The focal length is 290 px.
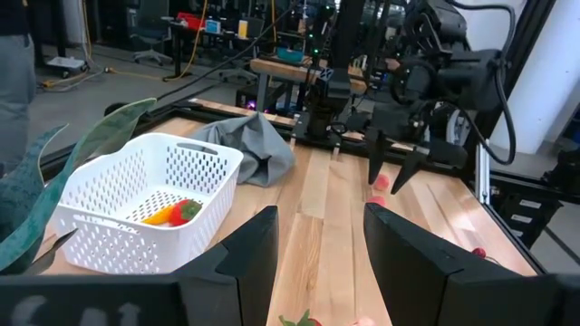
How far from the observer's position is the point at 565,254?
2064mm

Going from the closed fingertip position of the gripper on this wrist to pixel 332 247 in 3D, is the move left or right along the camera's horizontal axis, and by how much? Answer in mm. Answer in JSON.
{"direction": "right", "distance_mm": 43}

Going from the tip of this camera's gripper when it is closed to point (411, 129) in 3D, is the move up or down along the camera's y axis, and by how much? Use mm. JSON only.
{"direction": "up", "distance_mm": 69}

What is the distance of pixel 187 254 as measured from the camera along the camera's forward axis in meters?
0.282

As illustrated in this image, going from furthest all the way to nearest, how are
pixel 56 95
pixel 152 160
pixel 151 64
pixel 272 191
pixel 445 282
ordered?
pixel 151 64 → pixel 56 95 → pixel 272 191 → pixel 152 160 → pixel 445 282

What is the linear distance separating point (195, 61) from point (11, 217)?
4.920m

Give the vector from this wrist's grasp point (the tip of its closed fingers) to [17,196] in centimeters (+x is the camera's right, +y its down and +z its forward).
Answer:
(-16.8, -0.1, 5.7)

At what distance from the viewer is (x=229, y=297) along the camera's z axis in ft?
0.171

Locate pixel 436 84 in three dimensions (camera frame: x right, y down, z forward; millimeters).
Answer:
(205, -116, 417)

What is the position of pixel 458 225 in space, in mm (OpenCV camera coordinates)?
(289, 106, 511)

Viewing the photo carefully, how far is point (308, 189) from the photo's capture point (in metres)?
0.534

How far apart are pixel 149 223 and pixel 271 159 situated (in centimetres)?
22.3

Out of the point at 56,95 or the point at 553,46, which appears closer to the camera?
the point at 56,95

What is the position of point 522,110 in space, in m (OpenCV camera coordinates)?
(2.951, -0.705, 3.732)

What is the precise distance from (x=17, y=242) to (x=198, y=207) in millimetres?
247

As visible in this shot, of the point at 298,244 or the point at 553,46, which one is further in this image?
the point at 553,46

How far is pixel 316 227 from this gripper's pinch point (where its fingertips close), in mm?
336

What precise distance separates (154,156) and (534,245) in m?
0.903

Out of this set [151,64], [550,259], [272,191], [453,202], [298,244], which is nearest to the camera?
[298,244]

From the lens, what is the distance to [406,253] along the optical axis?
73 millimetres

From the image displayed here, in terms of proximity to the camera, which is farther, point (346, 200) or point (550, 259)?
point (550, 259)

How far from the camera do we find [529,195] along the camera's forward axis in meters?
0.692

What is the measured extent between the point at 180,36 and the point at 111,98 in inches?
56.31

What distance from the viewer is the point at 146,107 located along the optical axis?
121 millimetres

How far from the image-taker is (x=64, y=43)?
3.623m

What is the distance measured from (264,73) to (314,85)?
4.527 feet

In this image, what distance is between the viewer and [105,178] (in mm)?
349
